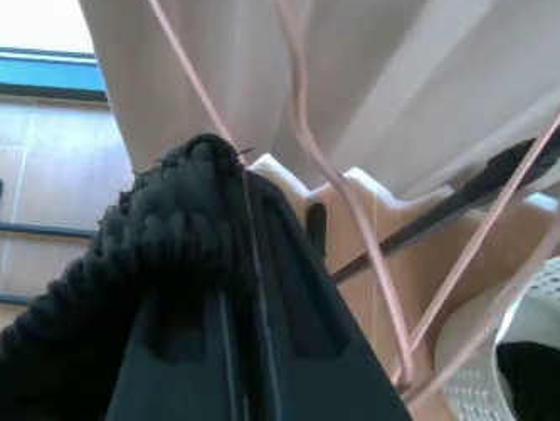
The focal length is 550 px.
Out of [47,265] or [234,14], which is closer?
[234,14]

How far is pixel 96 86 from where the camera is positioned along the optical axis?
125.7 centimetres

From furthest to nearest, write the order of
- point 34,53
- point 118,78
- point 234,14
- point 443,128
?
point 34,53 → point 443,128 → point 118,78 → point 234,14

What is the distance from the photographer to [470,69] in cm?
86.4

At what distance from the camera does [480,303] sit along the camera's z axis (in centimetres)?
115.2

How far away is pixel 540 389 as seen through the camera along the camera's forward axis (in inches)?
46.77

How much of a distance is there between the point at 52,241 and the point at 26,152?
23.5 cm

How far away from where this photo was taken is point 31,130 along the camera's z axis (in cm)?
127.0

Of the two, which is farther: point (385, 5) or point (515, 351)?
point (515, 351)

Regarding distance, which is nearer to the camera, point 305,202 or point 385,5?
point 385,5

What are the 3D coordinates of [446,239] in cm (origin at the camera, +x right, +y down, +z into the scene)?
(38.1, 6.8, 135.6)

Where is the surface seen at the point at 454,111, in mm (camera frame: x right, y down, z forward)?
(284, -163, 966)

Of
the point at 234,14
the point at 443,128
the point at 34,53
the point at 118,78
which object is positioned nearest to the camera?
the point at 234,14

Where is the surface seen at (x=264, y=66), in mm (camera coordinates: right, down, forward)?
(-25, -221, 849)

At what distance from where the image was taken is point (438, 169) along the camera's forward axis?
114.3 centimetres

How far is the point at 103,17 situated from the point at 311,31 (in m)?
0.29

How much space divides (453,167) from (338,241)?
0.31 metres

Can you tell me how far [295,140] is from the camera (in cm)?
116.8

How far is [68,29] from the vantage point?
1176mm

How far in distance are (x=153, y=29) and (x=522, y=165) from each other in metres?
0.52

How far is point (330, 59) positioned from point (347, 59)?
31 mm

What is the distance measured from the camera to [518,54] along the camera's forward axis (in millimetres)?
789

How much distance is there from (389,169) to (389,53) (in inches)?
20.57
